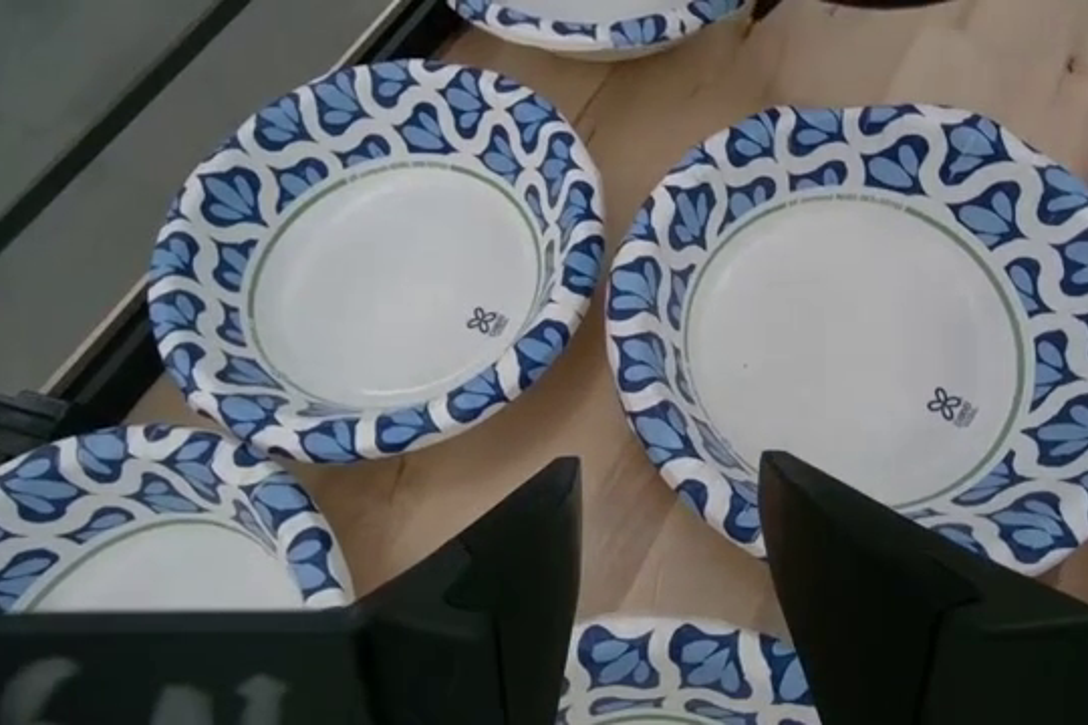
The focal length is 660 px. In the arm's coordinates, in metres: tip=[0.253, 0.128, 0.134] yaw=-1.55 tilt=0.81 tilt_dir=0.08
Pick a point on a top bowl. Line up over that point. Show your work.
Top bowl: pixel (379, 252)
Where the gripper would land: (663, 597)
Error right in the picture ≈ -0.125 m
Error up in the picture ≈ 0.153 m
Picture right, in the arm's axes = (cos(yaw), sin(yaw)) = (cos(-1.55), sin(-1.55)) = (0.021, -1.000)
Picture up, in the arm's axes = (-sin(yaw), cos(yaw)) = (1.000, 0.021)
Move = error right · picture right + error up · picture up = -0.125 · (0.021, -1.000) + 0.153 · (1.000, 0.021) = (0.150, 0.128) m
Goal = tip + move = (0.253, 0.128) + (0.150, 0.128) = (0.403, 0.256) m
Distance to move = √(0.150² + 0.128²) = 0.197 m
Lined up before the move (within 0.02 m)? 0.197 ≥ 0.02, so no
